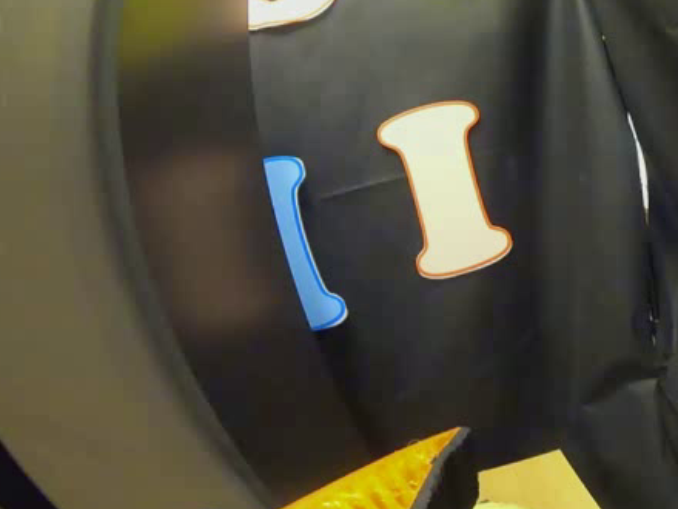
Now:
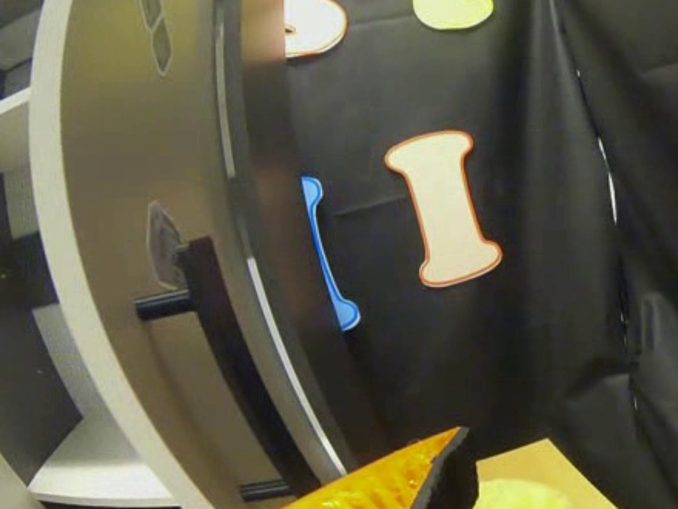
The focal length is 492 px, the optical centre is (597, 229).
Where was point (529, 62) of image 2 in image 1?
[547, 25]
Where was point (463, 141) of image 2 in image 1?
[468, 113]
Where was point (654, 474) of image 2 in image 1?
[677, 488]
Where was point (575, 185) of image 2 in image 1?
[600, 162]
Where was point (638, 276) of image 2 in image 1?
[671, 269]
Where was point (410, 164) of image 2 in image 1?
[406, 140]
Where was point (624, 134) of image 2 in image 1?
[652, 102]
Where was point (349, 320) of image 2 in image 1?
[332, 316]
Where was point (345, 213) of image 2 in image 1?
[332, 196]
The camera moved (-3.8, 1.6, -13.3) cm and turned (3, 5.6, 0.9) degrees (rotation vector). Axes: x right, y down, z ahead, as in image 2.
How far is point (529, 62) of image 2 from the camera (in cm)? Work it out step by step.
Same point in image 1: (547, 25)
Lens distortion: too large to triangulate
Depth ≈ 97.3 cm
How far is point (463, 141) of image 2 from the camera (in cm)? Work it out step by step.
Same point in image 1: (468, 113)
Lens distortion: too large to triangulate
Depth ≈ 88.5 cm
